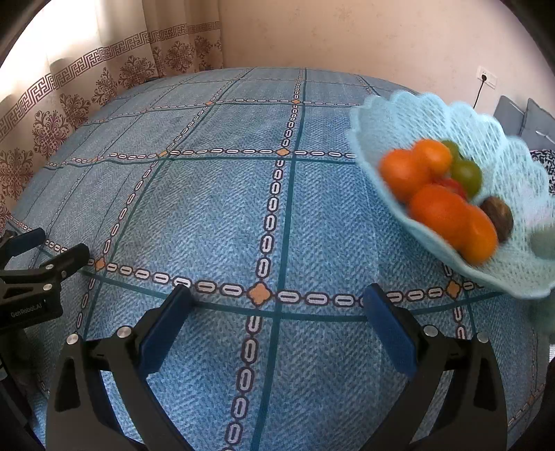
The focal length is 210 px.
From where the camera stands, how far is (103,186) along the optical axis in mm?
172

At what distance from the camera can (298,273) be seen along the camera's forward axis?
12.1 centimetres

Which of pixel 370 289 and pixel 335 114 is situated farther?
pixel 335 114

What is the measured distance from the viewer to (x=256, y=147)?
0.195 metres

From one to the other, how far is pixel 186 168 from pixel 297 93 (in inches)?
8.46

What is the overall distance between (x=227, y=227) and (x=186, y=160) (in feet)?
0.315

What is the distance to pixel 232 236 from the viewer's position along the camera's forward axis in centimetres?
13.7

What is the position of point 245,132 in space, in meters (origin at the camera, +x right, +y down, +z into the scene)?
(-0.031, -0.102, 0.210)

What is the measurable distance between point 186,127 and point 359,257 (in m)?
0.240

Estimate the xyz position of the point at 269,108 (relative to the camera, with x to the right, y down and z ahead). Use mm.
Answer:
(-7, -157, 248)

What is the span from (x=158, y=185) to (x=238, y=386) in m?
0.168

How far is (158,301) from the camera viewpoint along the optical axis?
11.1cm

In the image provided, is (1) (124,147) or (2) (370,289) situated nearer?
(2) (370,289)

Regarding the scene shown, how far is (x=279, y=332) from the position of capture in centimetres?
10.1

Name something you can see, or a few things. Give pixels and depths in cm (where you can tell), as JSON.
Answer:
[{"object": "cable", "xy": [478, 95]}, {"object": "blue checked tablecloth", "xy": [208, 208], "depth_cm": 15.1}, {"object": "light blue mesh fruit basket", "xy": [416, 115]}]

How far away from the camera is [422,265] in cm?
11.5

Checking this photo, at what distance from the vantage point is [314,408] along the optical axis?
0.076m

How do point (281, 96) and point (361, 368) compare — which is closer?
point (361, 368)
